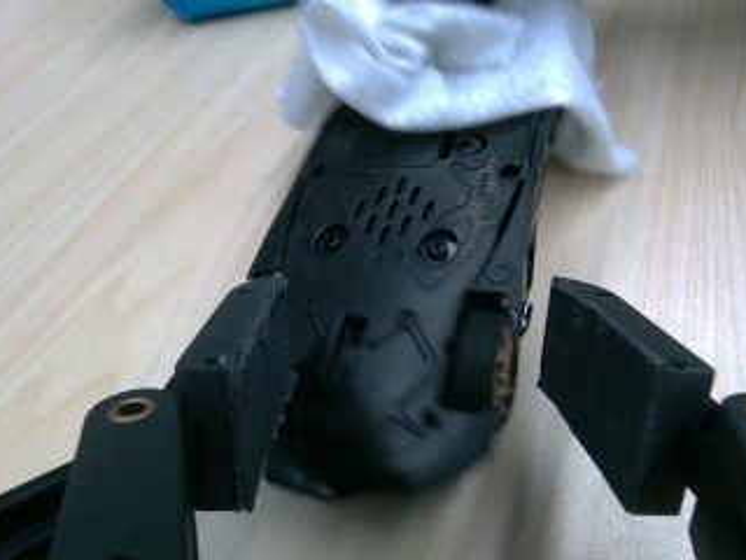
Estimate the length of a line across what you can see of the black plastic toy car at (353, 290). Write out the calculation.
True size ≈ 6.1 cm
Opposite edges: (250, 275), (529, 316)
Apparent size = √((529 − 250)² + (316 − 275)²) = 282 px
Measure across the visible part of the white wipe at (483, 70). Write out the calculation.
True size ≈ 7.8 cm
Opposite edges: (304, 44), (592, 87)
Apparent size = √((592 − 304)² + (87 − 44)²) = 291 px
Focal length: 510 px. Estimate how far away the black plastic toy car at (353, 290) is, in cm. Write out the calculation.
Depth = focal length × true size / apparent size = 510 × 6.1 / 282 = 11.0 cm
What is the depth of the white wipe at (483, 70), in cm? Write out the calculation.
Depth = focal length × true size / apparent size = 510 × 7.8 / 291 = 13.7 cm
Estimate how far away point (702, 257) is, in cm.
14.3
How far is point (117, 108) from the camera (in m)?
0.23
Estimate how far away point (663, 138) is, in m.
0.17
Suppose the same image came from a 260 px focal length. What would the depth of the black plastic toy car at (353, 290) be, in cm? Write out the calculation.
Depth = focal length × true size / apparent size = 260 × 6.1 / 282 = 5.6 cm
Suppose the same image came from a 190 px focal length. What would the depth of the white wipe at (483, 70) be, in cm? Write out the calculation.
Depth = focal length × true size / apparent size = 190 × 7.8 / 291 = 5.1 cm
